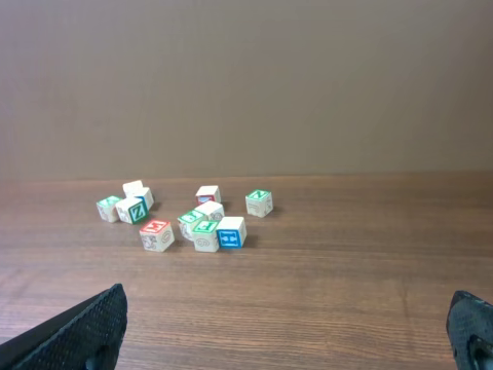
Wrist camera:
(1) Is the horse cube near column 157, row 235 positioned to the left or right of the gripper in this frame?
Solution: For the horse cube near column 157, row 235, it's left.
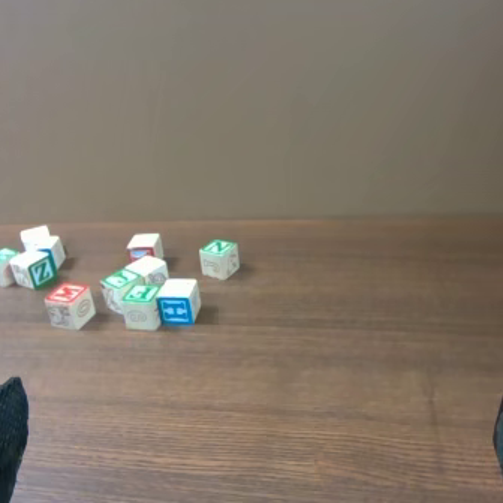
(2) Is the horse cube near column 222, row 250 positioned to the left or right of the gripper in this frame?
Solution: For the horse cube near column 222, row 250, it's left.
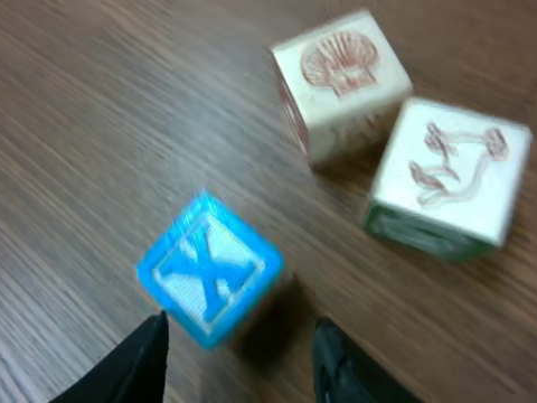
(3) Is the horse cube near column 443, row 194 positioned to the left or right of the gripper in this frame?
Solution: For the horse cube near column 443, row 194, it's right.
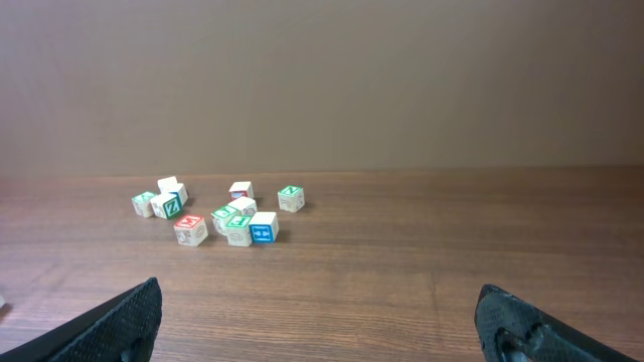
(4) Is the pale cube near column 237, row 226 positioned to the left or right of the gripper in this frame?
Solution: For the pale cube near column 237, row 226, it's left.
